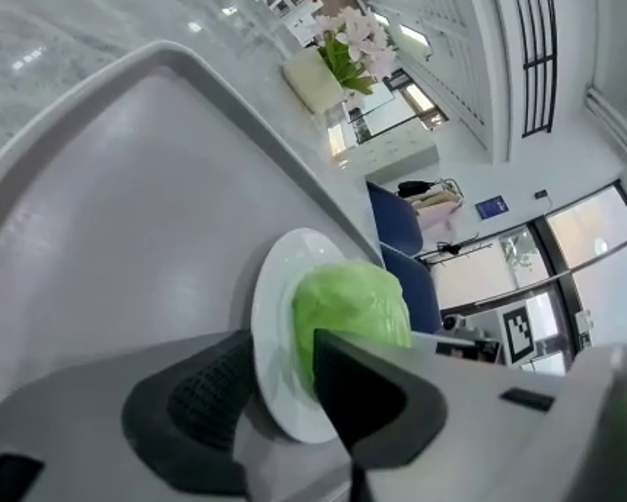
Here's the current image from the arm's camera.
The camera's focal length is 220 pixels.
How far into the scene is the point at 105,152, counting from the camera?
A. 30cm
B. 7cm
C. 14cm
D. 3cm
B
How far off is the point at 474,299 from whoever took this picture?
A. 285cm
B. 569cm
A
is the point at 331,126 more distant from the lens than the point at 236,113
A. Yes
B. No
A
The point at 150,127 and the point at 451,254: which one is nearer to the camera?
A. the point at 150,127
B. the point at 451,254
A
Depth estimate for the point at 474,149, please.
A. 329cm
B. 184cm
A
